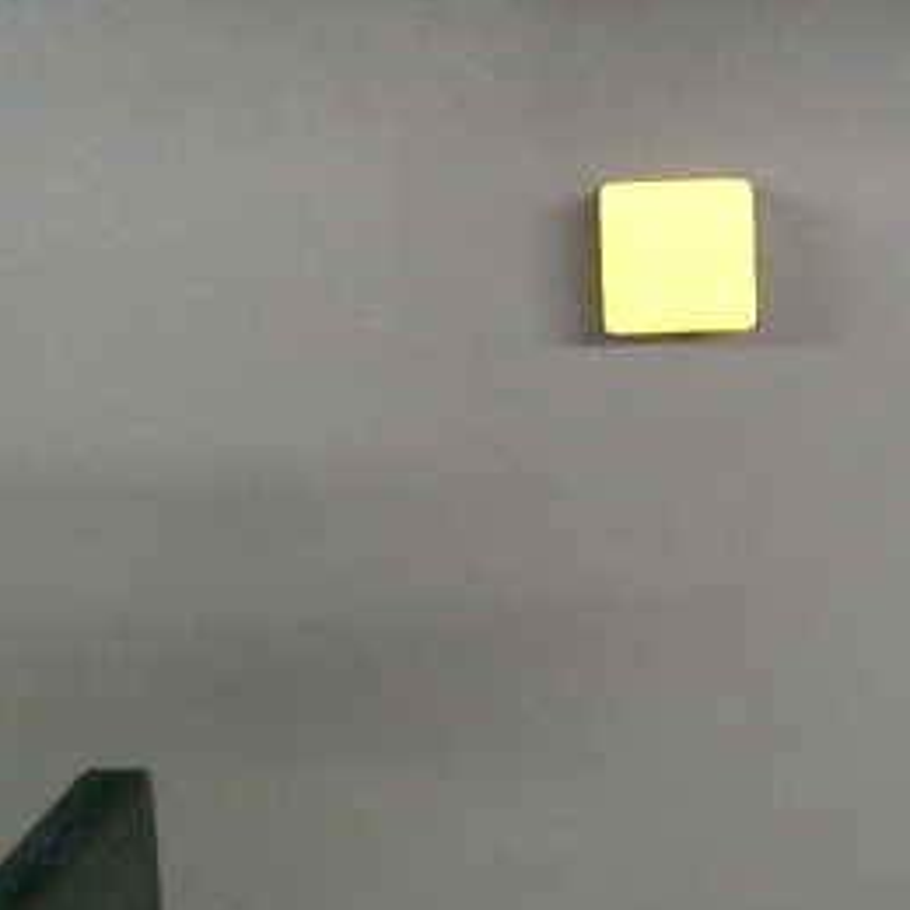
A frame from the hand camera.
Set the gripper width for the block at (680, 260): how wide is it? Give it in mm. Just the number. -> 50
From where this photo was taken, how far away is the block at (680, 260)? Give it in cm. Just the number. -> 44.9
